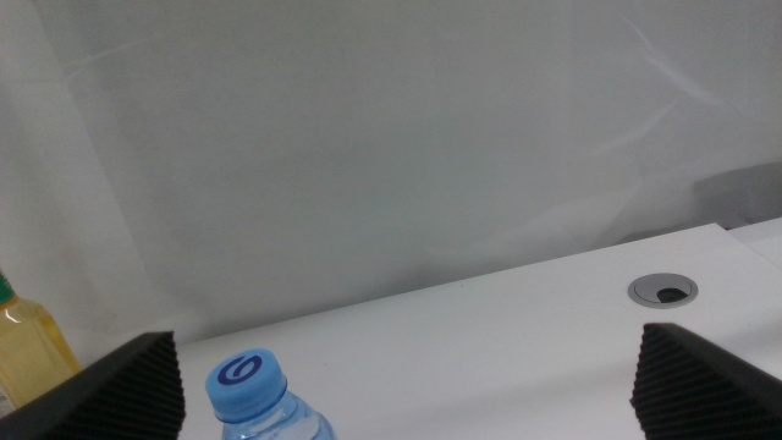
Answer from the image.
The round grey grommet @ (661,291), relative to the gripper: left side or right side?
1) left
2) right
2) right
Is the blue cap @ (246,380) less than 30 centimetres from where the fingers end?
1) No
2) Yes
2) Yes
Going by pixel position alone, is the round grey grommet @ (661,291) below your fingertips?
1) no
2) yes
1) no
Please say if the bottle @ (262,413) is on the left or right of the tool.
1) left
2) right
1) left
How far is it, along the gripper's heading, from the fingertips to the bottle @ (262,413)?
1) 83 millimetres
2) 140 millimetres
1) 83 millimetres
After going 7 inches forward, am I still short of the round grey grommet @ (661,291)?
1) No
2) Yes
2) Yes
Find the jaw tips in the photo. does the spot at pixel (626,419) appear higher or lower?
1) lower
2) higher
1) lower
